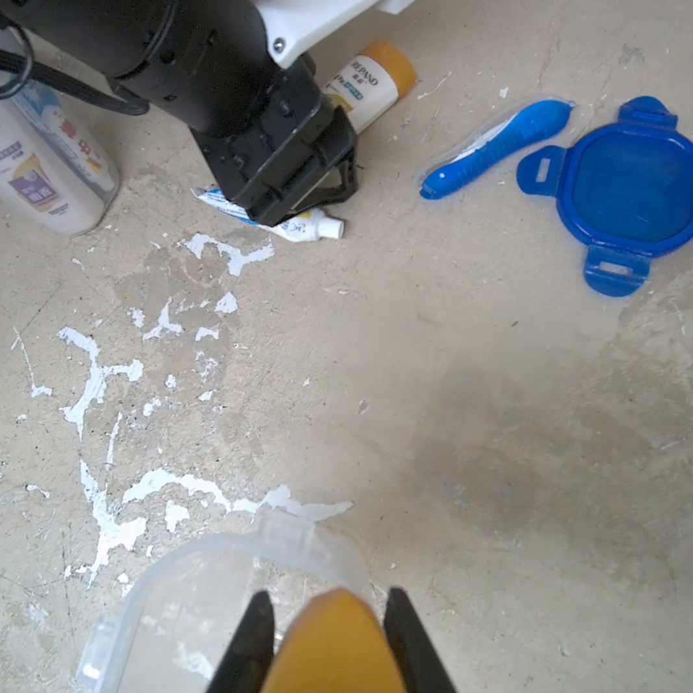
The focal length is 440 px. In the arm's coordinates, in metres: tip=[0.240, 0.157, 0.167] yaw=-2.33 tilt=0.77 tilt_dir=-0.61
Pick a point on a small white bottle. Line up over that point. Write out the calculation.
Small white bottle: at (333, 686)
Where the gripper would land: (326, 615)
Offset right in the image ≈ 0.006 m
Offset up in the image ≈ -0.004 m
Image right, in the arm's axes = (cos(yaw), sin(yaw)) = (cos(-2.33), sin(-2.33)) = (-0.688, -0.725)
Image up, in the arm's axes = (-sin(yaw), cos(yaw)) = (0.725, -0.688)
Move = offset right · image right + offset up · image up = 0.006 · (-0.688, -0.725) + (-0.004) · (0.725, -0.688) = (-0.007, -0.002) m
Target = tip + move = (0.240, 0.157) + (-0.007, -0.002) = (0.233, 0.155) m
Distance to move = √((-0.007)² + (-0.002)²) = 0.007 m
Lined up already (within 0.02 m)? 0.007 < 0.02, so yes
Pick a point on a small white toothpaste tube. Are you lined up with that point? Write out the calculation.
Small white toothpaste tube: at (311, 227)
Where the gripper would land: (326, 615)
Offset right in the image ≈ -0.031 m
Offset up in the image ≈ 0.187 m
Image right, in the arm's axes = (cos(yaw), sin(yaw)) = (cos(-2.33), sin(-2.33)) = (-0.688, -0.725)
Image up, in the arm's axes = (-sin(yaw), cos(yaw)) = (0.725, -0.688)
Move = offset right · image right + offset up · image up = -0.031 · (-0.688, -0.725) + 0.187 · (0.725, -0.688) = (0.157, -0.106) m
Target = tip + move = (0.240, 0.157) + (0.157, -0.106) = (0.397, 0.051) m
Distance to move = √(0.157² + (-0.106)²) = 0.189 m
Lined up (within 0.02 m)? 0.189 ≥ 0.02, so no
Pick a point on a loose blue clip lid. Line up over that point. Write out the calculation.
Loose blue clip lid: at (635, 189)
Where the gripper would land: (326, 615)
Offset right in the image ≈ 0.168 m
Offset up in the image ≈ 0.195 m
Image right, in the arm's axes = (cos(yaw), sin(yaw)) = (cos(-2.33), sin(-2.33)) = (-0.688, -0.725)
Image up, in the arm's axes = (-sin(yaw), cos(yaw)) = (0.725, -0.688)
Move = offset right · image right + offset up · image up = 0.168 · (-0.688, -0.725) + 0.195 · (0.725, -0.688) = (0.026, -0.256) m
Target = tip + move = (0.240, 0.157) + (0.026, -0.256) = (0.266, -0.099) m
Distance to move = √(0.026² + (-0.256)²) = 0.257 m
Lined up already (within 0.02 m)? 0.257 ≥ 0.02, so no
